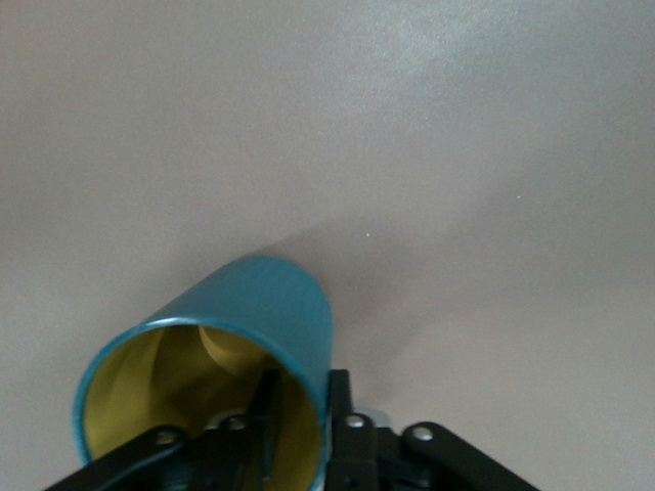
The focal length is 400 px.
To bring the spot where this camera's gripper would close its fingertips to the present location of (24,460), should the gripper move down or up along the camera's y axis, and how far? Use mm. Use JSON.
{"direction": "down", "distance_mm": 62}

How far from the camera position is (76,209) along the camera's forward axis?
7.81 inches

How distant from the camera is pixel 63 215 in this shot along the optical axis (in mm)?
199

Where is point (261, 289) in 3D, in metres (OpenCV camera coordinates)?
(-0.027, 0.017, 0.157)

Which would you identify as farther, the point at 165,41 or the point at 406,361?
the point at 406,361

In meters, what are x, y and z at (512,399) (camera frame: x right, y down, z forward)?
(0.100, 0.084, 0.216)

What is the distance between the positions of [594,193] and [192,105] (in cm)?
20.1

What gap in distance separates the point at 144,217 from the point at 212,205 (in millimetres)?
35

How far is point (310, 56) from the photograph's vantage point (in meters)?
0.184

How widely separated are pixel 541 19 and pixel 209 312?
0.193m

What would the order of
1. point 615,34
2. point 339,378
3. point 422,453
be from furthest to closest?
point 615,34
point 339,378
point 422,453

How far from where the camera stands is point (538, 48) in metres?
0.183

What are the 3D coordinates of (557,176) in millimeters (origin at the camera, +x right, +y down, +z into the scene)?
(112, -35, 193)

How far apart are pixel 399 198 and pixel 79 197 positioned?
16.0 cm

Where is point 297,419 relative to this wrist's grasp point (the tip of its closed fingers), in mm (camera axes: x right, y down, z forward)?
(-3, 12, 1)

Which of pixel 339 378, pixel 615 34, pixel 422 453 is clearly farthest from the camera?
pixel 615 34

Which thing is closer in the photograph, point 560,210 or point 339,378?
point 339,378

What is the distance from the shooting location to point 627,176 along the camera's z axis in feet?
0.633

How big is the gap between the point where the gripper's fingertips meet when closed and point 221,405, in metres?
0.051

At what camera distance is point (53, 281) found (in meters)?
0.205

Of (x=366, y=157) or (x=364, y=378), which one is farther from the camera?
(x=364, y=378)

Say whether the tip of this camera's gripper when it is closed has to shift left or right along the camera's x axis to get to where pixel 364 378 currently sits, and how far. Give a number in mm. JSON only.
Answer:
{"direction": "right", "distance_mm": 30}

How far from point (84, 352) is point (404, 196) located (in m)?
0.190

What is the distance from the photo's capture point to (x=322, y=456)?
13.3 cm

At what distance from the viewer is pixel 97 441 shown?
0.136 m

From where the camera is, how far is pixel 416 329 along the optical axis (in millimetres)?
209

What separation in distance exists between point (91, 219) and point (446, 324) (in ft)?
0.625
